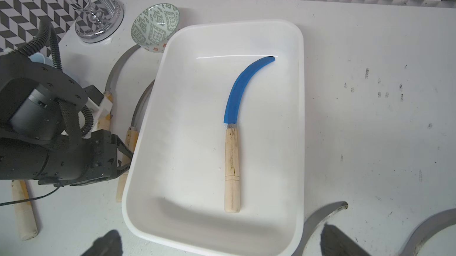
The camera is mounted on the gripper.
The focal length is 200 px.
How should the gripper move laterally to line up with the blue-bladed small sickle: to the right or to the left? right
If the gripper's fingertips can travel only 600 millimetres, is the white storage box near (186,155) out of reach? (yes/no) no
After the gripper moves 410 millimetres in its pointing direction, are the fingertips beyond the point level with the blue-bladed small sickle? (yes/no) yes
